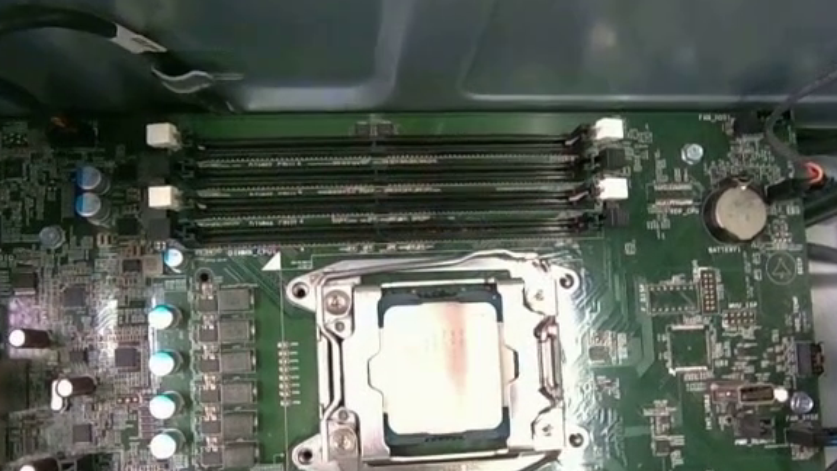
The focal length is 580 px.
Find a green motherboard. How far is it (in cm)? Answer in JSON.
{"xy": [459, 230], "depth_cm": 20.1}
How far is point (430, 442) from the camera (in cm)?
19.7
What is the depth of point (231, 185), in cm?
19.5
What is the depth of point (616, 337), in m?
0.207
